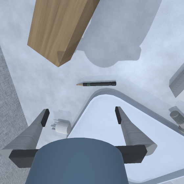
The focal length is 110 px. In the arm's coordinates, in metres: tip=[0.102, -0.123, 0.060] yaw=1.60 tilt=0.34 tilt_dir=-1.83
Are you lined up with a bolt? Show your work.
Bolt: pixel (178, 119)
Going straight down, the gripper lands at: (102, 74)
Error right in the image ~ 0.147 m
Error up in the image ~ -0.066 m
Image right, in the arm's axes = (cos(yaw), sin(yaw)) = (cos(1.60), sin(1.60)) = (-0.029, 1.000)
Image up, in the arm's axes = (-sin(yaw), cos(yaw)) = (-1.000, -0.029)
Move = error right * image right + error up * image up = 0.147 * (-0.029, 1.000) + (-0.066) * (-1.000, -0.029) = (0.062, 0.149) m
Target = tip + move = (0.102, -0.123) + (0.062, 0.149) = (0.164, 0.026) m
Length of the move = sqrt(0.062**2 + 0.149**2) = 0.161 m
Lined up (within 0.02 m)? 0.161 >= 0.02, so no
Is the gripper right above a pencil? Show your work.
Pencil: pixel (98, 84)
Going straight down, the gripper lands at: (102, 74)
Error right in the image ~ -0.008 m
Error up in the image ~ -0.019 m
Image right, in the arm's axes = (cos(yaw), sin(yaw)) = (cos(1.60), sin(1.60)) = (-0.029, 1.000)
Image up, in the arm's axes = (-sin(yaw), cos(yaw)) = (-1.000, -0.029)
Move = error right * image right + error up * image up = -0.008 * (-0.029, 1.000) + (-0.019) * (-1.000, -0.029) = (0.019, -0.007) m
Target = tip + move = (0.102, -0.123) + (0.019, -0.007) = (0.121, -0.130) m
Length of the move = sqrt(0.019**2 + (-0.007)**2) = 0.02025 m
Lined up (within 0.02 m)? 0.02025 >= 0.02, so no
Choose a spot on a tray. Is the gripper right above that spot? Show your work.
Tray: pixel (111, 133)
Going straight down, the gripper lands at: (102, 74)
Error right in the image ~ 0.030 m
Error up in the image ~ -0.164 m
Image right, in the arm's axes = (cos(yaw), sin(yaw)) = (cos(1.60), sin(1.60)) = (-0.029, 1.000)
Image up, in the arm's axes = (-sin(yaw), cos(yaw)) = (-1.000, -0.029)
Move = error right * image right + error up * image up = 0.030 * (-0.029, 1.000) + (-0.164) * (-1.000, -0.029) = (0.163, 0.035) m
Target = tip + move = (0.102, -0.123) + (0.163, 0.035) = (0.265, -0.088) m
Length of the move = sqrt(0.163**2 + 0.035**2) = 0.167 m
Lined up (within 0.02 m)? 0.167 >= 0.02, so no
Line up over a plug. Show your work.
Plug: pixel (62, 127)
Going straight down, the gripper lands at: (102, 74)
Error right in the image ~ -0.108 m
Error up in the image ~ -0.164 m
Image right, in the arm's axes = (cos(yaw), sin(yaw)) = (cos(1.60), sin(1.60)) = (-0.029, 1.000)
Image up, in the arm's axes = (-sin(yaw), cos(yaw)) = (-1.000, -0.029)
Move = error right * image right + error up * image up = -0.108 * (-0.029, 1.000) + (-0.164) * (-1.000, -0.029) = (0.167, -0.103) m
Target = tip + move = (0.102, -0.123) + (0.167, -0.103) = (0.269, -0.226) m
Length of the move = sqrt(0.167**2 + (-0.103)**2) = 0.196 m
Already lined up (within 0.02 m)? 0.196 >= 0.02, so no
